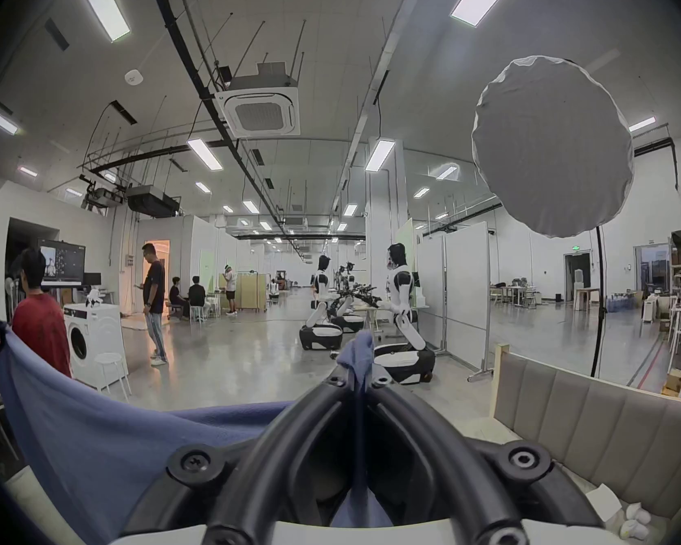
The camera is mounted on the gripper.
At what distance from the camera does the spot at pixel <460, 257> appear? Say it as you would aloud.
Two hundred seventy-seven centimetres
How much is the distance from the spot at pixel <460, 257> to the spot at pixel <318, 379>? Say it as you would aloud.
Two hundred thirty-seven centimetres
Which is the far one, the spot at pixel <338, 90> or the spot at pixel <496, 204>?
The spot at pixel <496, 204>
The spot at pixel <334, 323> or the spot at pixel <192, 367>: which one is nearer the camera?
The spot at pixel <192, 367>
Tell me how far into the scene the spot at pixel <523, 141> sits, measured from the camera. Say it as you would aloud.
Seventy-one centimetres
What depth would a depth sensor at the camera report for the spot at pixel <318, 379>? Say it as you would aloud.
Two hundred sixty centimetres
